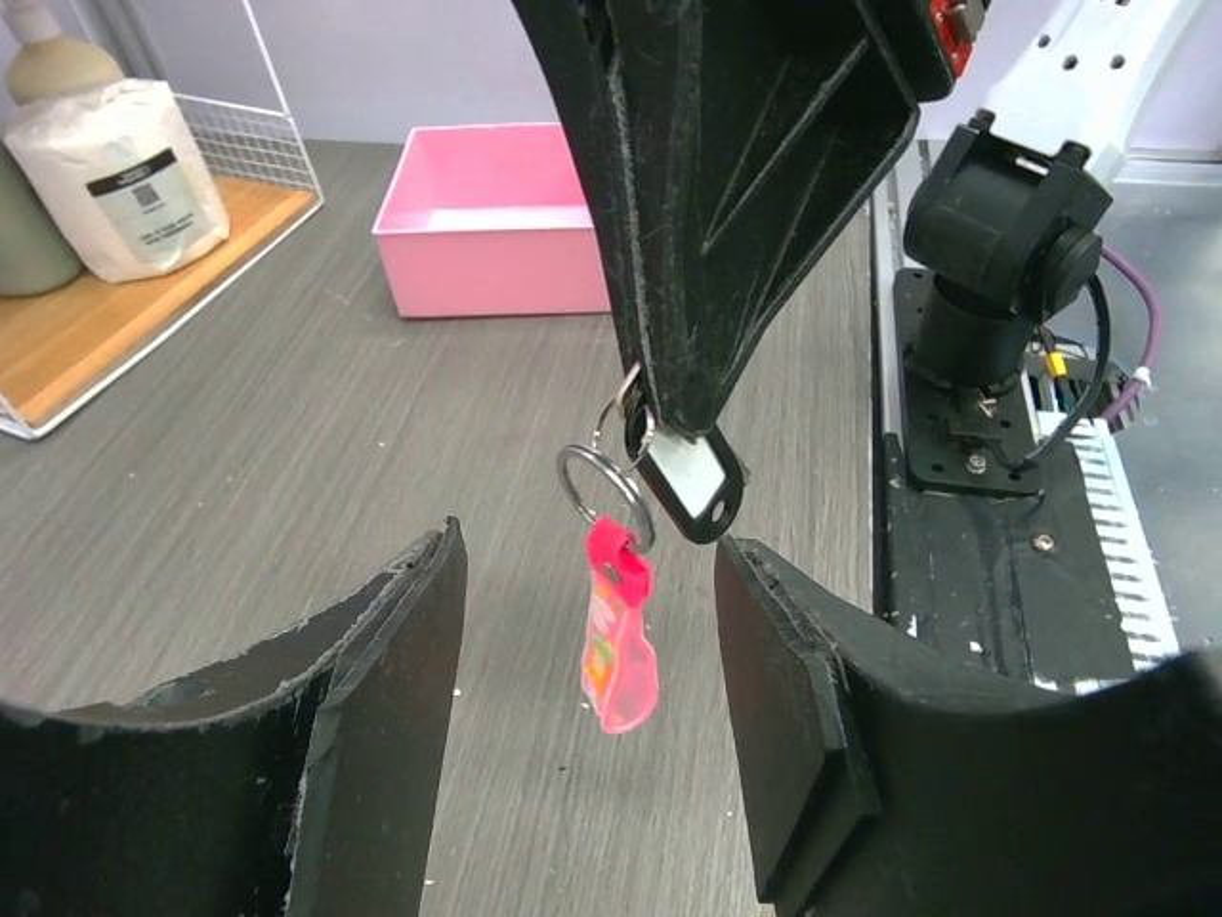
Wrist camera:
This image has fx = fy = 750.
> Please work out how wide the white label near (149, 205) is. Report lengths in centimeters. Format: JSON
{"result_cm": 6}
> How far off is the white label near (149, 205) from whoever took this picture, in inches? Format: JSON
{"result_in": 21}
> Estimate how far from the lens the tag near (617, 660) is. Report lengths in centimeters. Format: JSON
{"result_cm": 21}
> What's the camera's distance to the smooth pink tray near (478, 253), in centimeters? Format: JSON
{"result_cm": 49}
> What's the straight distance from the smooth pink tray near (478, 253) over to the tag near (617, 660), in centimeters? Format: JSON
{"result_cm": 35}
